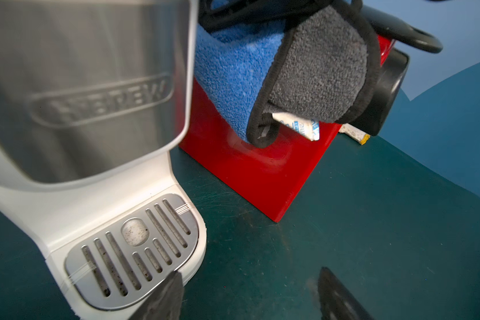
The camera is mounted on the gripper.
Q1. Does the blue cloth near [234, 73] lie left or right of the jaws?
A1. Left

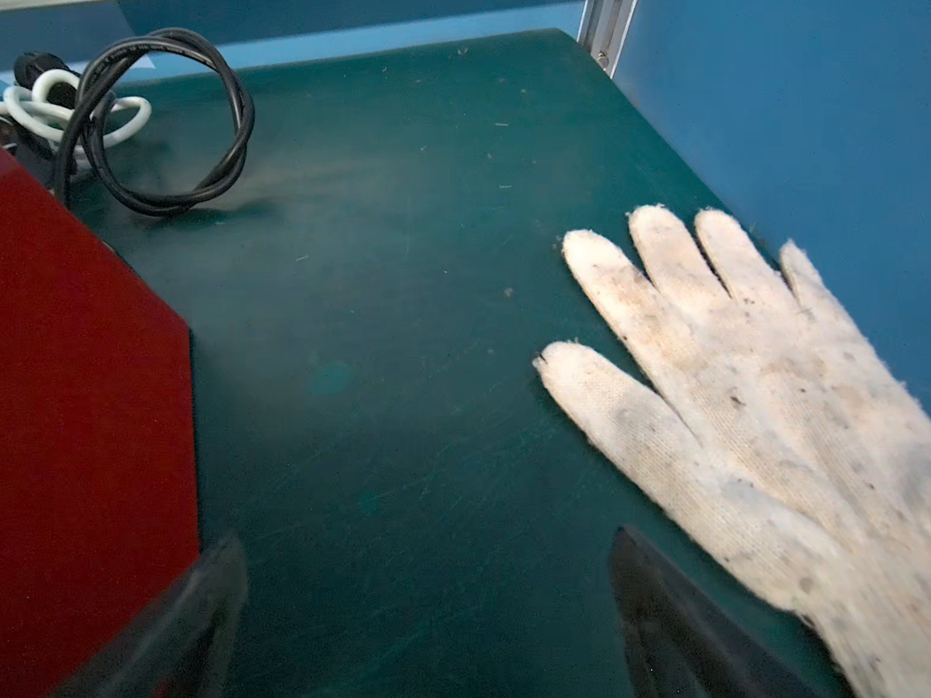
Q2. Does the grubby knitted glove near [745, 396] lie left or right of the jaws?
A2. Right

